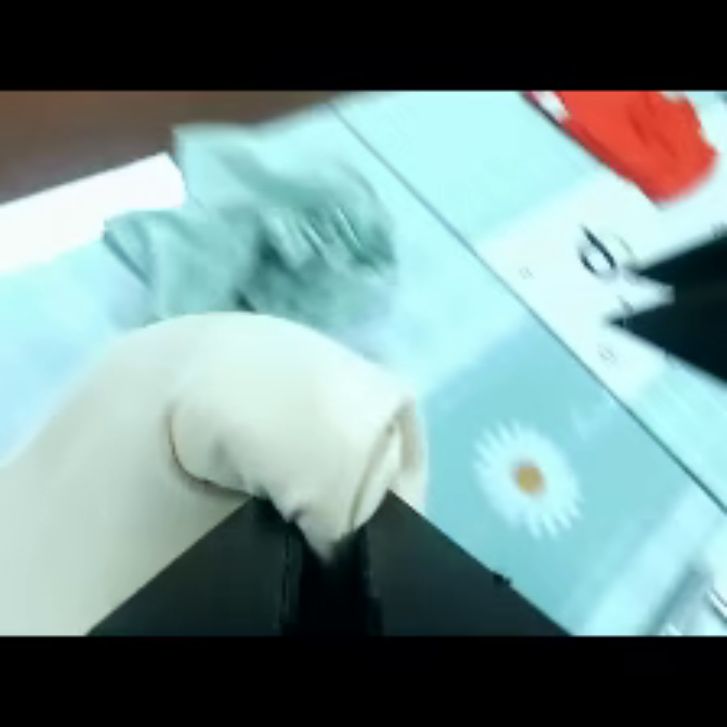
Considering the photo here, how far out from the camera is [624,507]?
30.28 inches

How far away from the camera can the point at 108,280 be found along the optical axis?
0.694 metres

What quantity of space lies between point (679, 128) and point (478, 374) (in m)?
0.686

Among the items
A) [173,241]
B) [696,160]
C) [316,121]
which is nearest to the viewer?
[173,241]

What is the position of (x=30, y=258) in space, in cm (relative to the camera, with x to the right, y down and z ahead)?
(-26.5, -10.2, 67.1)

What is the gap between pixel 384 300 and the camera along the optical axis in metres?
0.794

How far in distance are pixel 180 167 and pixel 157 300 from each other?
17.9 cm

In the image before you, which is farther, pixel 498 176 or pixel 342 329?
pixel 498 176

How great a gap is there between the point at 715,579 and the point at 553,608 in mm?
204

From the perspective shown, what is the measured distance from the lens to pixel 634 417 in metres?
0.839

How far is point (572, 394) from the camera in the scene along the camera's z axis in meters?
0.822

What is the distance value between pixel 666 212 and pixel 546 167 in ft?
0.624

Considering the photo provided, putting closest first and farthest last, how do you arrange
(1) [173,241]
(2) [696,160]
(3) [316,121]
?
(1) [173,241] → (3) [316,121] → (2) [696,160]

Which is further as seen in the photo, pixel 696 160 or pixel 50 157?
pixel 696 160

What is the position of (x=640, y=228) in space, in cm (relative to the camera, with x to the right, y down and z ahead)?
(39.8, -19.5, 102.7)

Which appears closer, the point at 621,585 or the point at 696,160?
the point at 621,585

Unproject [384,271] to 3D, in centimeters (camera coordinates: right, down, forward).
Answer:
(4.7, -10.9, 81.2)

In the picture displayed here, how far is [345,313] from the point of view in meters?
0.755

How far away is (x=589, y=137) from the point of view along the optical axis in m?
1.099

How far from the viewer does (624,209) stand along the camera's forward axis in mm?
1041

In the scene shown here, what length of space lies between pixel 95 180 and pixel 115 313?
0.147 metres

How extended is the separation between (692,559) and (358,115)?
61.7 centimetres

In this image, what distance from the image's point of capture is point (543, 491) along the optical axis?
0.739 meters
